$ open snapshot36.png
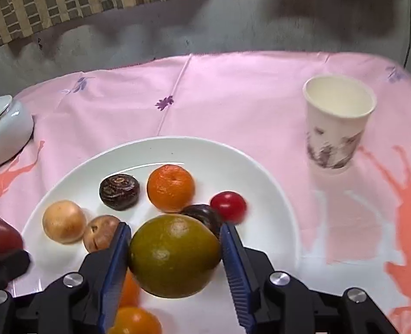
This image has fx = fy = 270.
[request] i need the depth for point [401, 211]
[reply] That's 204 millimetres.
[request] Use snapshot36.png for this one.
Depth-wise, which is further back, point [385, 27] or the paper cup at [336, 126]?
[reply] Point [385, 27], it's more distant.
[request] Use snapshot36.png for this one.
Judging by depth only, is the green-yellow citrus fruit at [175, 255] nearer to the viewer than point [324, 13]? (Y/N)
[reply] Y
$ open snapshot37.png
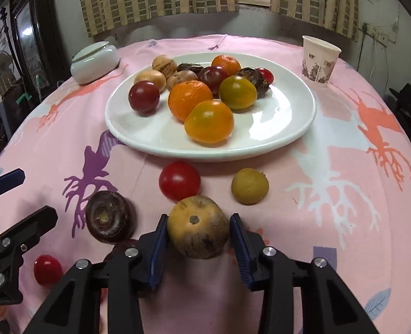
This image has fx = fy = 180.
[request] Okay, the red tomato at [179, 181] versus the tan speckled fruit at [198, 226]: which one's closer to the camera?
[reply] The tan speckled fruit is nearer.
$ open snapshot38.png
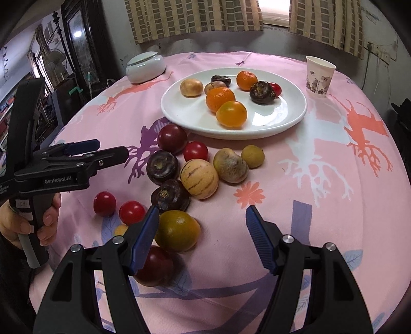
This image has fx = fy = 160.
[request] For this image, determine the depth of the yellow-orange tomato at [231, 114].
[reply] Around 195 millimetres.
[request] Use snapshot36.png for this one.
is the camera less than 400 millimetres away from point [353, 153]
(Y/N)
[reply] Y
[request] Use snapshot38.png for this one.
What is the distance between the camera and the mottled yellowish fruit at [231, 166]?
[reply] 151 millimetres from the camera.
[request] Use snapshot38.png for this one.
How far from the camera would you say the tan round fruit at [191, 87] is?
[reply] 274 millimetres, roughly.
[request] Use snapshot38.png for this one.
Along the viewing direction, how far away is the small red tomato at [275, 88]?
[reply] The depth is 245 millimetres.
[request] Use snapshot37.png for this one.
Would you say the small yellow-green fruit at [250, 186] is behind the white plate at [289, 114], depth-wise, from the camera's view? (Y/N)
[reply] N
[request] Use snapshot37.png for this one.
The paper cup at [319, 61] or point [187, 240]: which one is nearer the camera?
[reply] Point [187, 240], I think.
